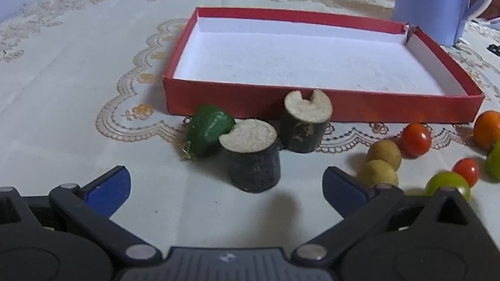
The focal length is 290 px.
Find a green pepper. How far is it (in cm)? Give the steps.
Location: (210, 121)
Opposite edges: (188, 158), (221, 109)
Size in the image = √((221 − 188)² + (158 − 109)²) = 59 px
Real size ≈ 3.9 cm
Distance from the camera = focal length × real size / size in the image = 290 × 3.9 / 59 = 19.2 cm
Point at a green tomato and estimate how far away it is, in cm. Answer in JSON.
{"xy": [450, 179], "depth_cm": 13.8}
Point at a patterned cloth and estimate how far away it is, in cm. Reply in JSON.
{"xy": [51, 98], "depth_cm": 24.7}
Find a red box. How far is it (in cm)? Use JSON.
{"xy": [235, 59], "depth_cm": 31.0}
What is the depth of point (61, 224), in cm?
8.2
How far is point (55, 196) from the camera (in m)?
0.082
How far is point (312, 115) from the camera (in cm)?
18.7
